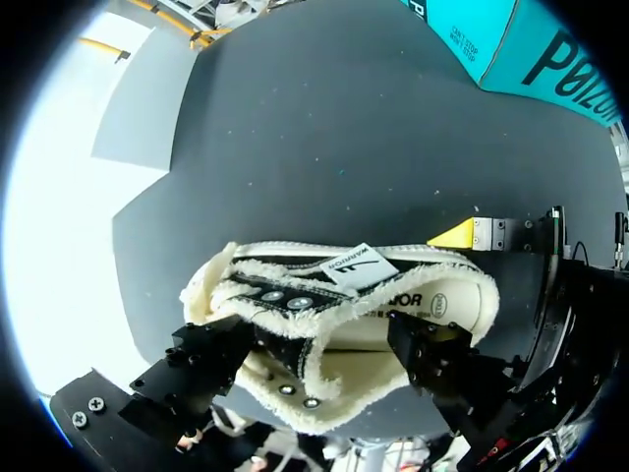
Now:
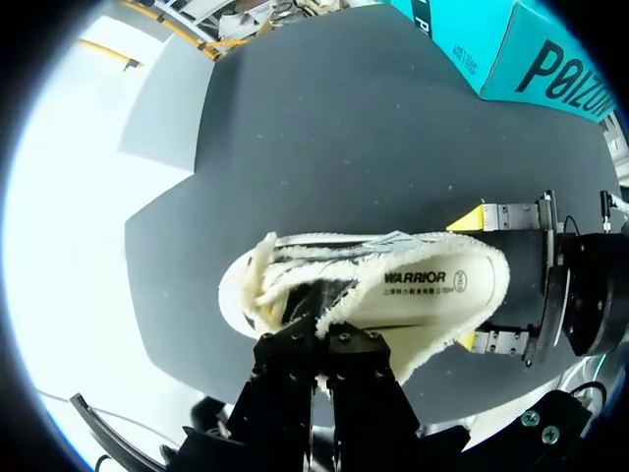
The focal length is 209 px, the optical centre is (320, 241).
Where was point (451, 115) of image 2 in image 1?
[443, 108]
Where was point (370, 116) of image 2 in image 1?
[348, 108]
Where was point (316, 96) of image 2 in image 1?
[292, 88]
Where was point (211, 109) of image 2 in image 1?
[189, 104]
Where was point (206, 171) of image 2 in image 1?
[181, 170]
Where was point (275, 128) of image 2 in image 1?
[247, 123]
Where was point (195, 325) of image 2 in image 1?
[175, 326]
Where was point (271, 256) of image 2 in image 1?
[226, 270]
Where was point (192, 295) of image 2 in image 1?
[170, 296]
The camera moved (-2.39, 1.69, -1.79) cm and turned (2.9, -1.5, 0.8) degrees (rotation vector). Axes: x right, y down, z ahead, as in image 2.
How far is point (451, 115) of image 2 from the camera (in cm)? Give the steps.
Match in image 1: (443, 108)
Lens distortion: too large to triangulate
Depth by eye ≈ 15.8 cm
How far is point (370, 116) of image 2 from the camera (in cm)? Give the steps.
Match in image 1: (348, 108)
Lens distortion: too large to triangulate
Depth by eye ≈ 18.8 cm
